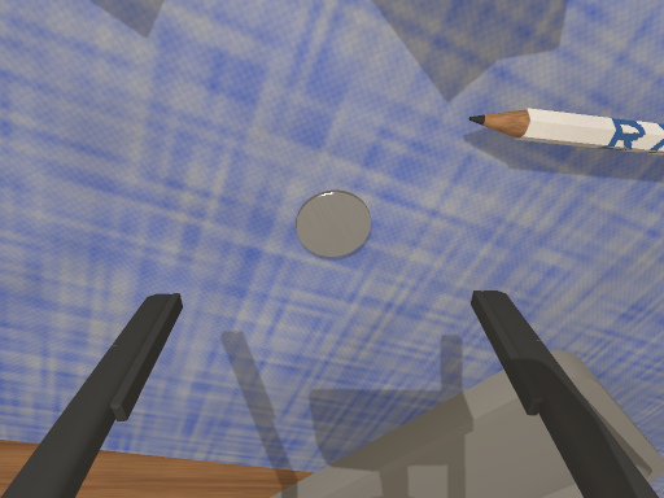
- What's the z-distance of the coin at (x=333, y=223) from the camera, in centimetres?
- around 12 centimetres
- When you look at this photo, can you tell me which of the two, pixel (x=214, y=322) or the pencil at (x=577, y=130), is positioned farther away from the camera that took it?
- pixel (x=214, y=322)
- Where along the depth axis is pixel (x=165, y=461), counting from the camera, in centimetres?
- around 20 centimetres
